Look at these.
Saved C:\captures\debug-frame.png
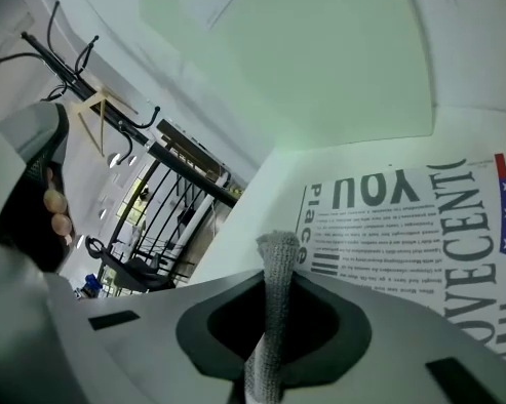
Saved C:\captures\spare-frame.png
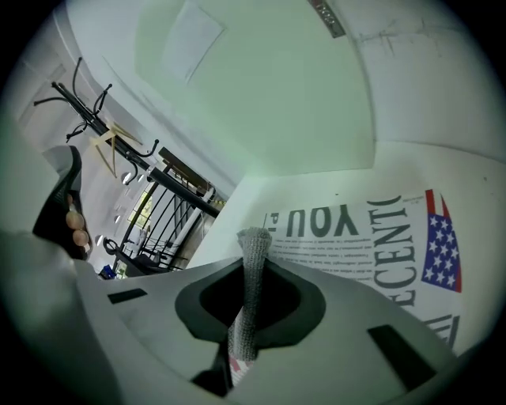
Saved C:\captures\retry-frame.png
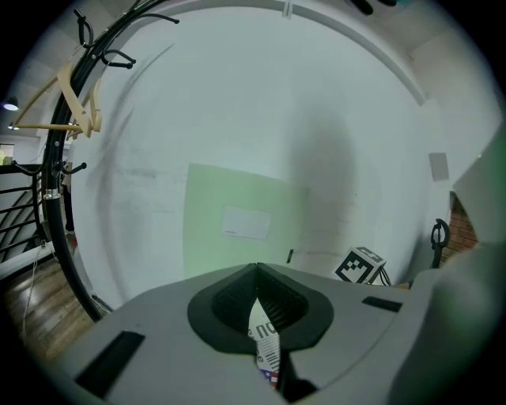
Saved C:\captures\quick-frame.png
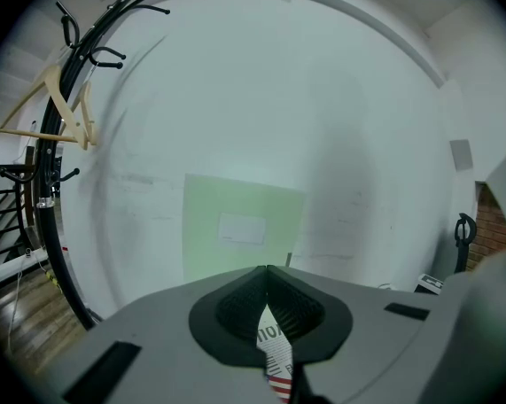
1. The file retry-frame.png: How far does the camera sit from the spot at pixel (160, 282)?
Roughly 306 mm from the viewpoint.
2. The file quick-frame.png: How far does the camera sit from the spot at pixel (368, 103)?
Roughly 298 mm.
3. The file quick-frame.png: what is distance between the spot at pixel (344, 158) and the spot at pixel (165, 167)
It's about 500 mm.
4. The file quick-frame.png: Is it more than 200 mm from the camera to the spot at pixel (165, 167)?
Yes
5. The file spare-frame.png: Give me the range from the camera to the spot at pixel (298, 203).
Maybe 159 mm.
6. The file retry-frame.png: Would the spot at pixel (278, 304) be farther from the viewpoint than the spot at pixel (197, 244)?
No
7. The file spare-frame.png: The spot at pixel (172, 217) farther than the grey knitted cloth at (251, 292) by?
Close to 2625 mm.
